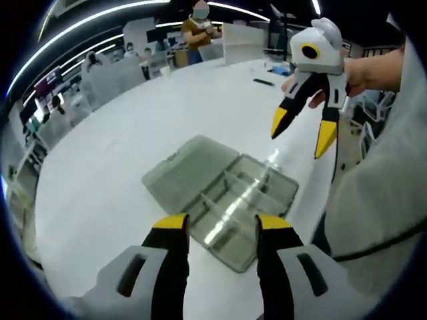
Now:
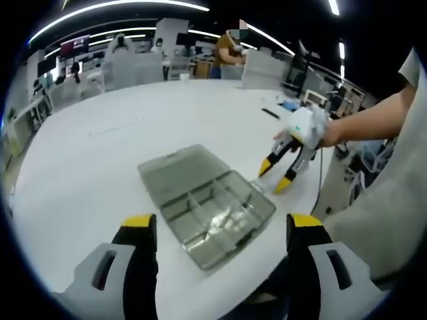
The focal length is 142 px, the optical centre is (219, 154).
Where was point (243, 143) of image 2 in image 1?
[244, 120]
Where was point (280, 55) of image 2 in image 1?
[255, 23]
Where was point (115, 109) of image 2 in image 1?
[104, 126]
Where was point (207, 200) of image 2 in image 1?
[223, 195]
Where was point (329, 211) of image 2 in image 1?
[344, 167]
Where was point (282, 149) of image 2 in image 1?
moved
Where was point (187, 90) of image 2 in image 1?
[172, 83]
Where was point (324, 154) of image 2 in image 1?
hidden
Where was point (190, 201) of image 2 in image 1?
[205, 201]
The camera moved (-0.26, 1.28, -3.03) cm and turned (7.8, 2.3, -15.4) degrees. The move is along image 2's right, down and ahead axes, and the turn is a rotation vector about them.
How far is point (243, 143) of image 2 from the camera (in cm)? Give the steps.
Match in image 1: (244, 120)
Lens distortion: small
With the camera's turn undone = (244, 120) rotated by (-7.8, -2.3, 15.4) degrees = (243, 147)
Parallax in y = 147 - 143 = 4 px, too small to triangulate
Depth by eye ~ 44.9 cm
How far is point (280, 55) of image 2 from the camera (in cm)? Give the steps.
Match in image 1: (255, 23)
Lens distortion: too large to triangulate
Depth by eye ~ 391.0 cm
